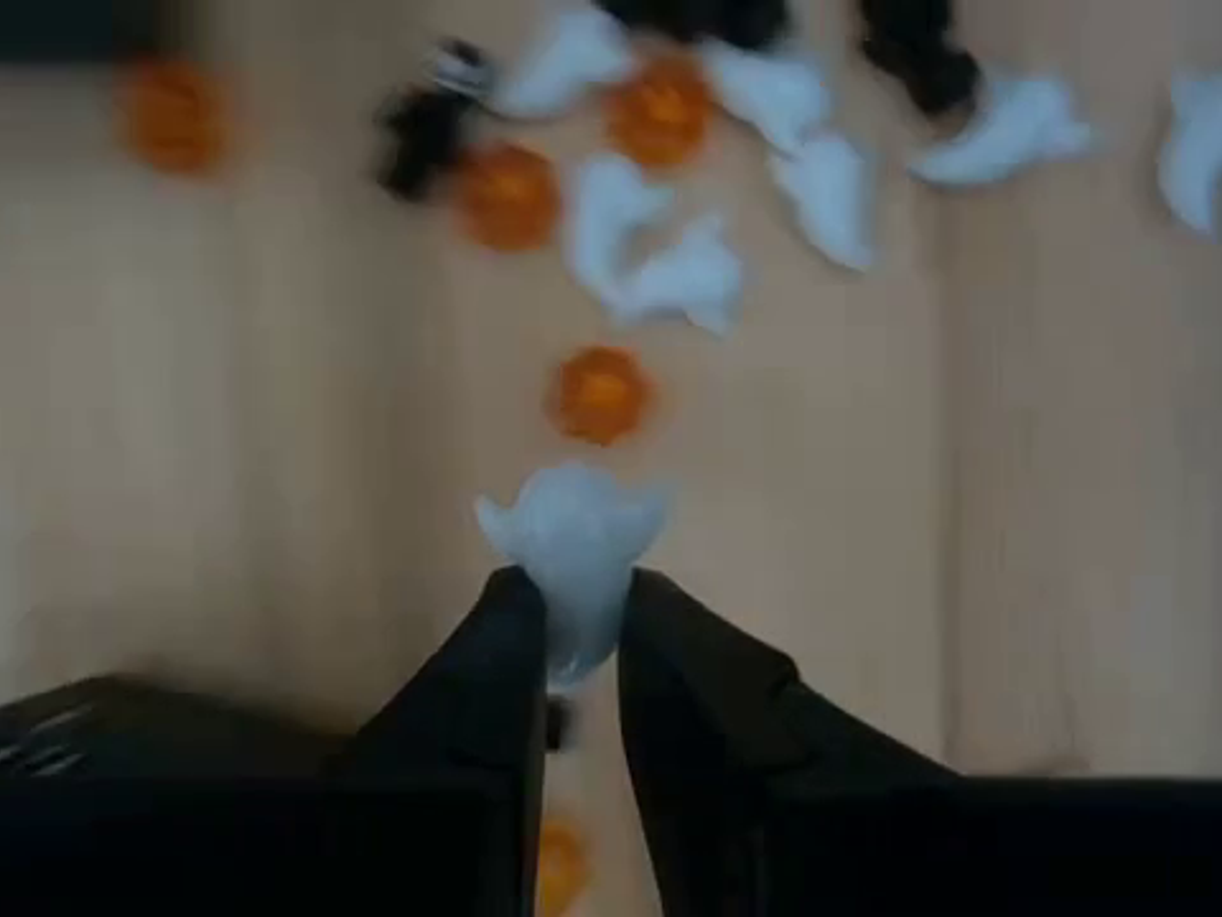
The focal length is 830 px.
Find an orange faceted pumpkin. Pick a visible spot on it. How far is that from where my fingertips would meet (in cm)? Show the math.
Where the fingertips would meet: pixel (602, 611), depth ≈ 11.0 cm
Orange faceted pumpkin: pixel (505, 177), depth ≈ 18.0 cm
Forward = object depth − fingertip depth = 18.0 − 11.0 = 7.0 cm
Right of the fingertips ≈ -1.5 cm
Down from the fingertips ≈ -8.2 cm
Distance = √(forward² + right² + down²) = √(7.0² + (-1.5)² + (-8.2)²) = 10.9 cm
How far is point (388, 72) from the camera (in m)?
0.18
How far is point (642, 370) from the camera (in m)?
0.19
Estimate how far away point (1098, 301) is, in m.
0.19
